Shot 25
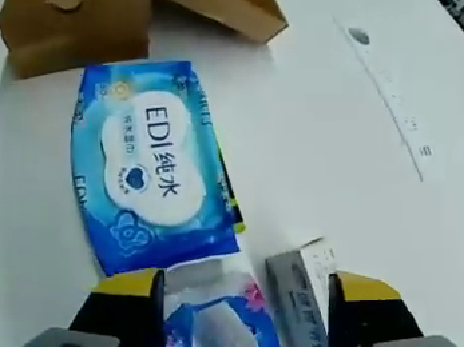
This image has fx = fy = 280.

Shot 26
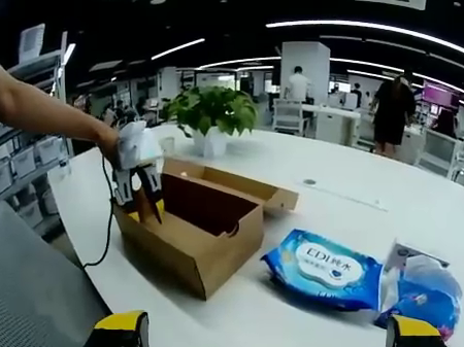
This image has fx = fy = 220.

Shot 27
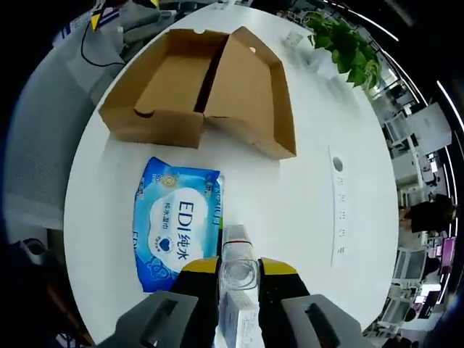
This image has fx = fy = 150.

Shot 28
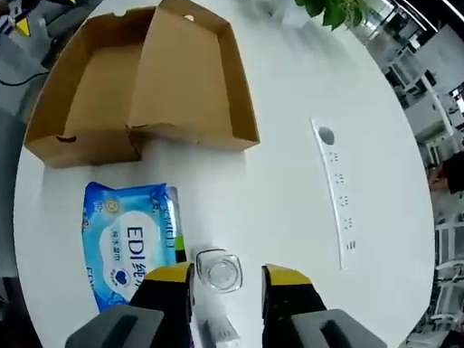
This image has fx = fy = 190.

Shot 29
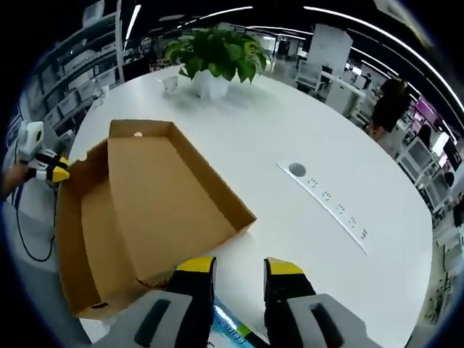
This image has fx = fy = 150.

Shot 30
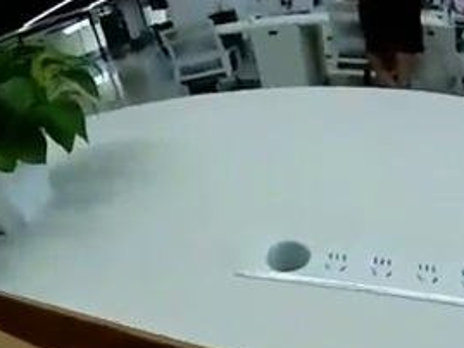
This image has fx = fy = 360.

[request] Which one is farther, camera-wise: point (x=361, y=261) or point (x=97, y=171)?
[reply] point (x=97, y=171)
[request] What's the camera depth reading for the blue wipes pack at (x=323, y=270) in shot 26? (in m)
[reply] 0.269
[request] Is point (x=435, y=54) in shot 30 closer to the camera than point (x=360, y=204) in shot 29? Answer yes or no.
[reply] no
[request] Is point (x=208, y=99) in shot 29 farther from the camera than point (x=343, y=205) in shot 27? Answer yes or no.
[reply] yes
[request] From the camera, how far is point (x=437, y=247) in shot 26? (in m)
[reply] 0.308
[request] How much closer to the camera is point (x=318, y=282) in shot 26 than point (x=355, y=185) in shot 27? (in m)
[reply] 0.089
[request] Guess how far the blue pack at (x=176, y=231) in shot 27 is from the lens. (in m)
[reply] 0.173
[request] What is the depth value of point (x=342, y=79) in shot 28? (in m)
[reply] 0.436
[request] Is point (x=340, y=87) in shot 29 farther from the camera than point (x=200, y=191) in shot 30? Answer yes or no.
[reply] yes
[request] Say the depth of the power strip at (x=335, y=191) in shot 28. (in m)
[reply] 0.307
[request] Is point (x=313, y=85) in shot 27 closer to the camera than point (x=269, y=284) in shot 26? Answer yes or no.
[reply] no
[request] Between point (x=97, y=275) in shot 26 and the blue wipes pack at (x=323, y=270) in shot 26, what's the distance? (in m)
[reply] 0.401
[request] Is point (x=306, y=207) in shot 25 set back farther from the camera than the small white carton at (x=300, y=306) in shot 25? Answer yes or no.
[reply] yes
